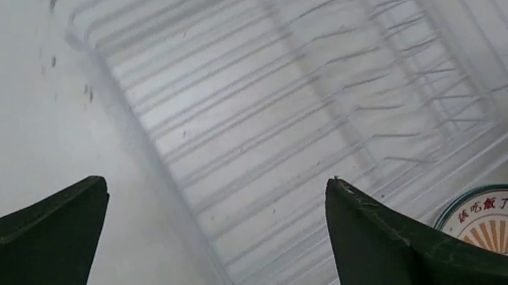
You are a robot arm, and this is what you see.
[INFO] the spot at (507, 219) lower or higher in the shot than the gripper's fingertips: lower
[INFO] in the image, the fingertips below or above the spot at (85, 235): above
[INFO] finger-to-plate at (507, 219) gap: 44.8 cm
